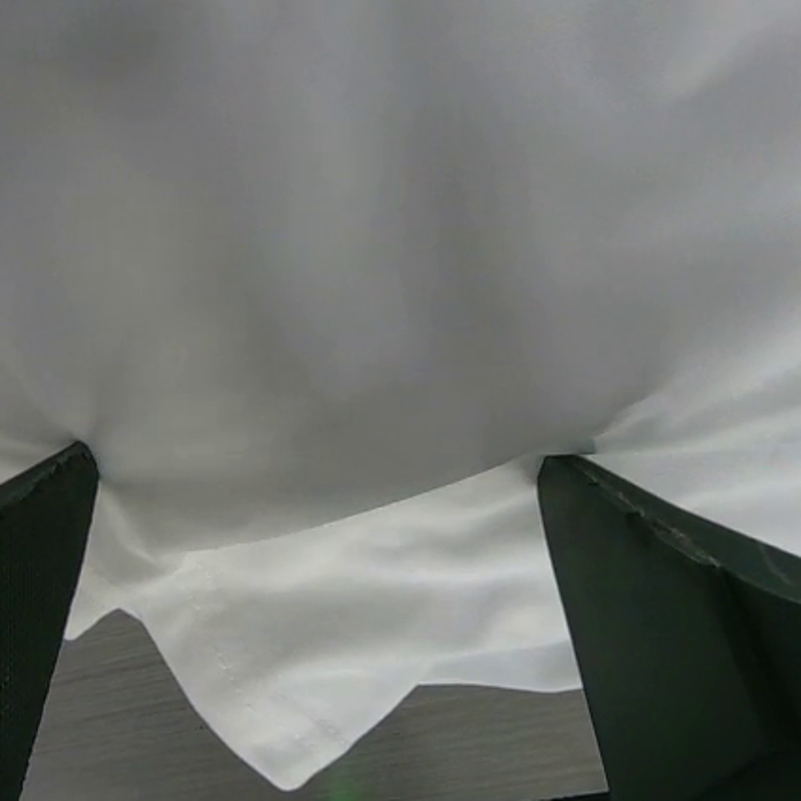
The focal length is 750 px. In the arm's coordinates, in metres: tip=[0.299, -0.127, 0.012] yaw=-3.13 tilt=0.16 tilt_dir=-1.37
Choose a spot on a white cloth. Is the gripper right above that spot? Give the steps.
White cloth: at (336, 216)
Going straight down, the gripper lands at: (323, 458)
Error right in the image ≈ 0.003 m
Error up in the image ≈ 0.057 m
Image right, in the arm's axes = (cos(yaw), sin(yaw)) = (cos(-3.13), sin(-3.13)) = (-1.000, -0.012)
Image up, in the arm's axes = (-sin(yaw), cos(yaw)) = (0.012, -1.000)
Move = error right · image right + error up · image up = 0.003 · (-1.000, -0.012) + 0.057 · (0.012, -1.000) = (-0.002, -0.057) m
Goal = tip + move = (0.299, -0.127) + (-0.002, -0.057) = (0.297, -0.184) m
Length of the move = √((-0.002)² + (-0.057)²) = 0.057 m
Lined up (within 0.02 m)? 0.057 ≥ 0.02, so no
